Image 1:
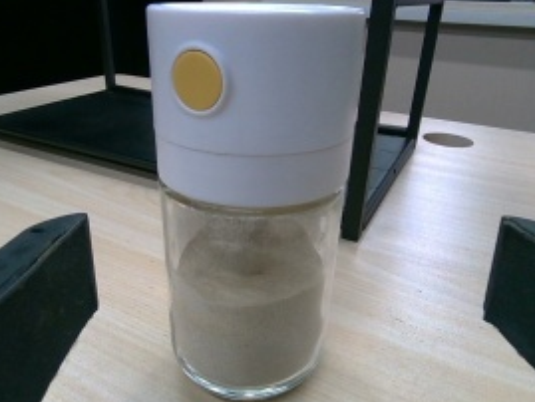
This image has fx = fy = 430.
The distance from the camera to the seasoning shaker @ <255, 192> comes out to 11.0 cm.
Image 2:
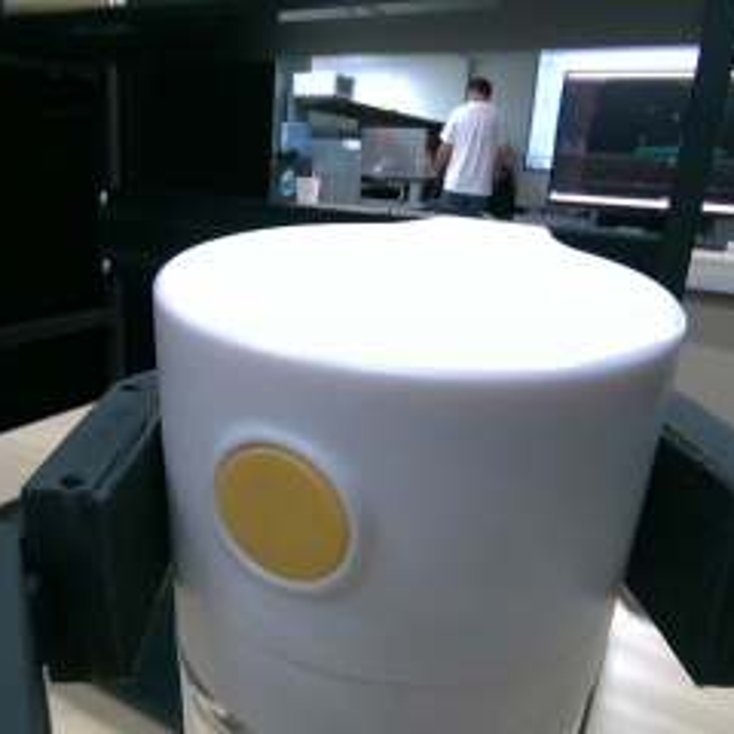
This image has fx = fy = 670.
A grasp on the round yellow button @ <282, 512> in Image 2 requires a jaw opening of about 1.4 cm.
